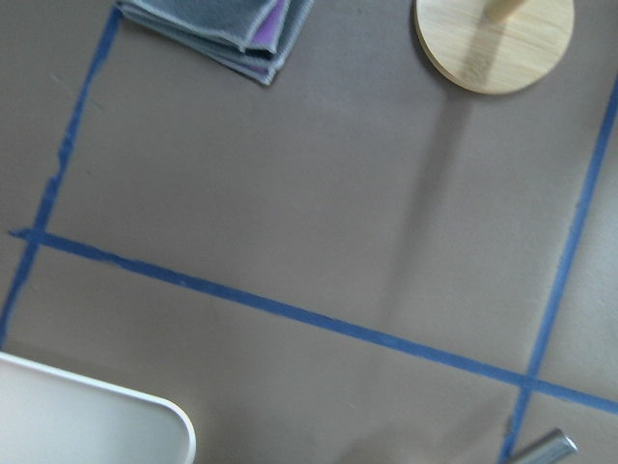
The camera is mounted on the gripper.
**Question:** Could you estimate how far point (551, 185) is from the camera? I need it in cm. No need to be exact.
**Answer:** 36 centimetres

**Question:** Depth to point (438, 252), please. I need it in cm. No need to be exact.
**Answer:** 36 centimetres

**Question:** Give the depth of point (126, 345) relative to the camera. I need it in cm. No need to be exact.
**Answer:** 34 centimetres

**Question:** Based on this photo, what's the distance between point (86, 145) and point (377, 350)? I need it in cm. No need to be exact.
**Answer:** 27 centimetres

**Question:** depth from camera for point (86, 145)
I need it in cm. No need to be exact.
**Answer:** 34 centimetres

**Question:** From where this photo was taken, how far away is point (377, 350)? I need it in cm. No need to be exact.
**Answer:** 35 centimetres

